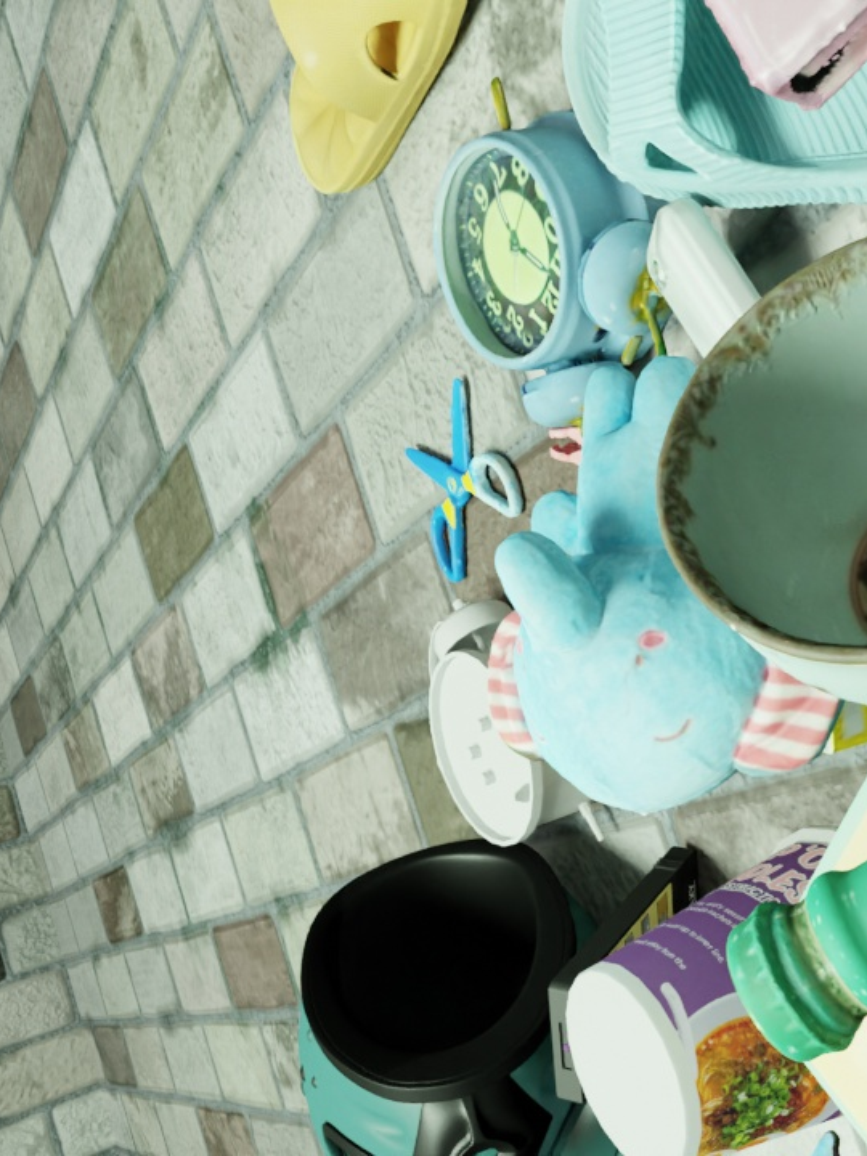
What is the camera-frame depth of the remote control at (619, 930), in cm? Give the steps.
Edges: (692, 847), (557, 1092)
Physical size across the line of sight ≈ 12.7 cm
Size in pixels = √((692 − 557)² + (1092 − 847)²) = 280 px
Focal length ≈ 1470 px
Depth = focal length × physical size / size in pixels = 1470 × 12.7 / 280 = 66.7 cm
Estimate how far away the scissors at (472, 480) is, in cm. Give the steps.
Edges: (464, 377), (453, 584)
Physical size across the line of sight ≈ 11.7 cm
Size in pixels = √((464 − 453)² + (584 − 377)²) = 207 px
Depth = focal length × physical size / size in pixels = 1470 × 11.7 / 207 = 83.1 cm
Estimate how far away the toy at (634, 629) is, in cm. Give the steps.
Edges: (596, 368), (770, 774)
Physical size across the line of sight ≈ 17.3 cm
Size in pixels = √((770 − 596)² + (774 − 368)²) = 442 px
Depth = focal length × physical size / size in pixels = 1470 × 17.3 / 442 = 57.5 cm
